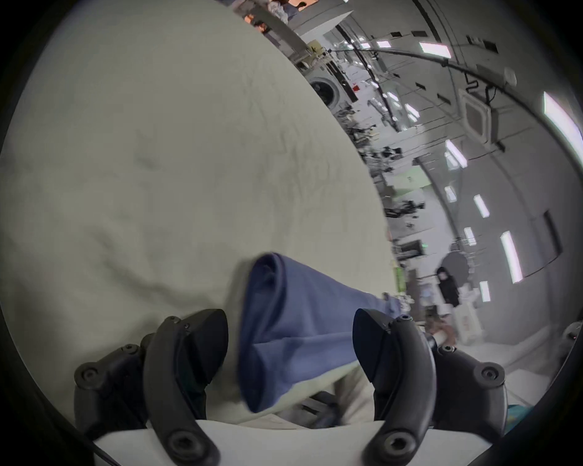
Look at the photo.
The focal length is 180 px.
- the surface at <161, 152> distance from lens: 10 cm.
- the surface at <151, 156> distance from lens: 9 cm.
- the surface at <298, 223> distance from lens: 22 cm.
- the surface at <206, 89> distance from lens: 15 cm.
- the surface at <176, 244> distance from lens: 10 cm.
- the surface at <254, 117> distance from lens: 21 cm.
